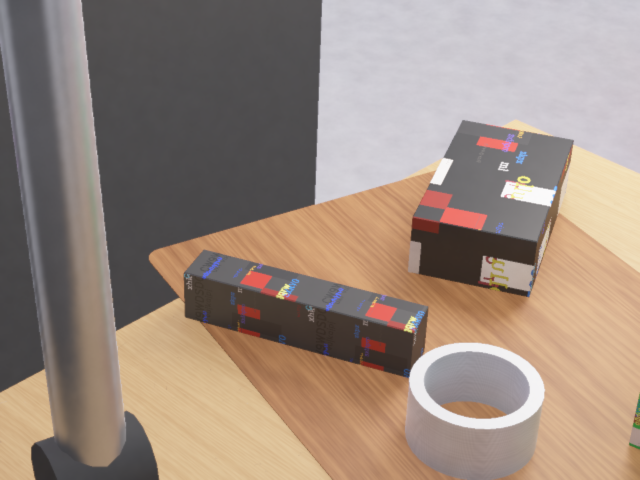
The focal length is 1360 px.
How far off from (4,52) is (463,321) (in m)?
0.548

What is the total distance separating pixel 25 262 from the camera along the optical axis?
4.564 ft

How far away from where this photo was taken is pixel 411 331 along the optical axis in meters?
1.023

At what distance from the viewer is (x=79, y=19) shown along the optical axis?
66.2 centimetres

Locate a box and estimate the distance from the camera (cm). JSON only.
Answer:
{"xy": [306, 312], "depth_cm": 105.2}

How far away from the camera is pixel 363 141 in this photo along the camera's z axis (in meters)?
3.066

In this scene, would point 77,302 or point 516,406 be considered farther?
point 516,406

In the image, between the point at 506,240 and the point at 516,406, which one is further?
the point at 506,240

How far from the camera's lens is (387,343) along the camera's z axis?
1037 mm

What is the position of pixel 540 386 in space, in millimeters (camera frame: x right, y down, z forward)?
(157, 105, 969)

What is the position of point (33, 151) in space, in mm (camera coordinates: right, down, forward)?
(-143, -44, 679)

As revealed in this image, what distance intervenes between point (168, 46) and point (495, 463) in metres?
0.651

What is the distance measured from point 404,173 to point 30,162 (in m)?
2.295

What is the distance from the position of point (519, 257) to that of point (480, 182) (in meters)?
0.094

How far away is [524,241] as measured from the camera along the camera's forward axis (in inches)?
43.88

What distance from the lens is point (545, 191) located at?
117.8 cm

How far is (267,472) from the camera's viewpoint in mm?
957

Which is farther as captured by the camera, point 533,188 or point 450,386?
point 533,188
